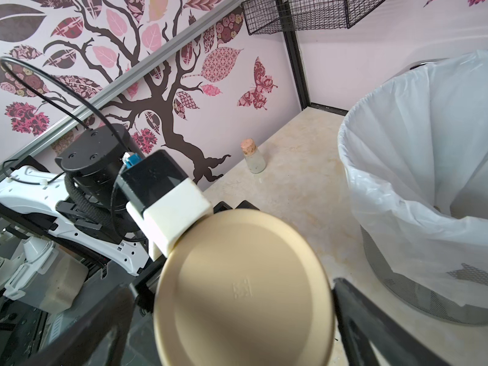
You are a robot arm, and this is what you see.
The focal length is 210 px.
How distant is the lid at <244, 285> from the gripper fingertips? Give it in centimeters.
0.7 cm
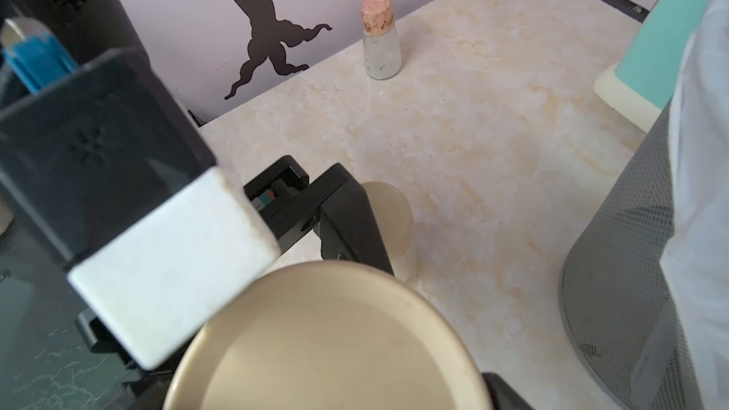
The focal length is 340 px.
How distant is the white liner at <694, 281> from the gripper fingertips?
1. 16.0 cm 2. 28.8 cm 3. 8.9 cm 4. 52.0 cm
1
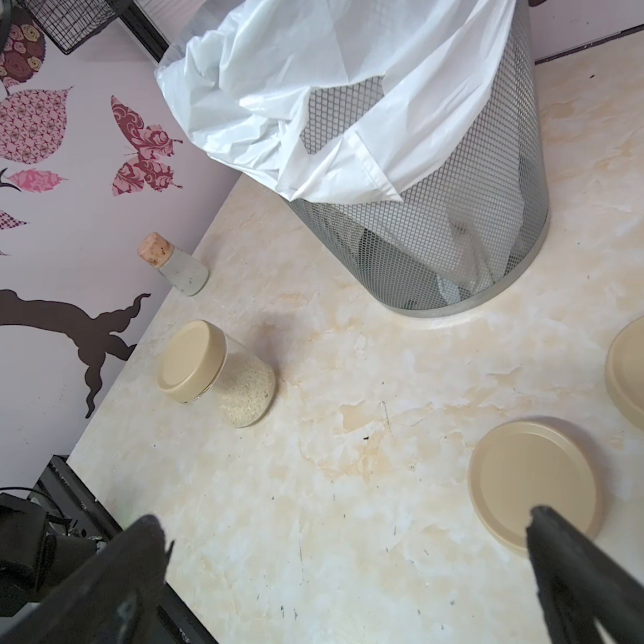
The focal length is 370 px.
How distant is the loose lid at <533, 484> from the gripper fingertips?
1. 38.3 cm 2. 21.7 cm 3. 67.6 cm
2
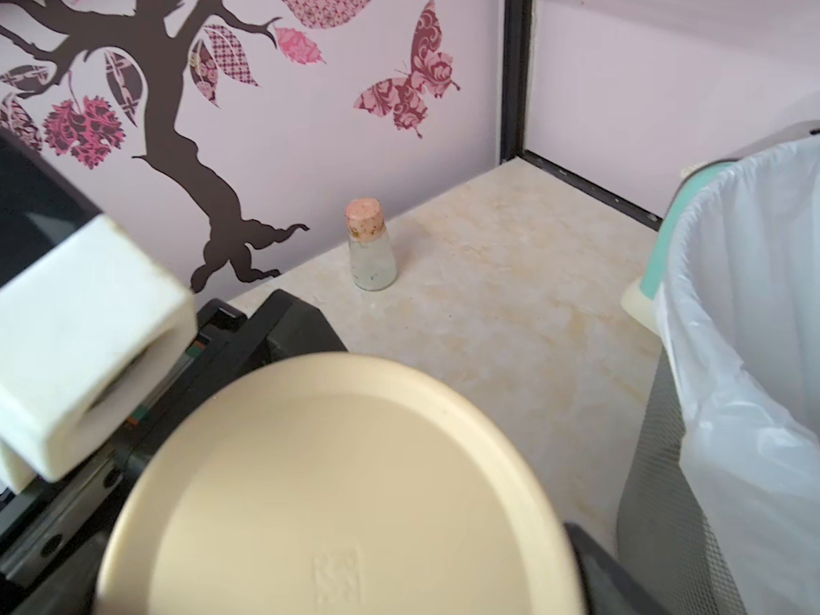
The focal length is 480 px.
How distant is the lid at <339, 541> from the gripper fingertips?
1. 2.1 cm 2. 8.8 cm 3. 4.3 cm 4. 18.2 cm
1
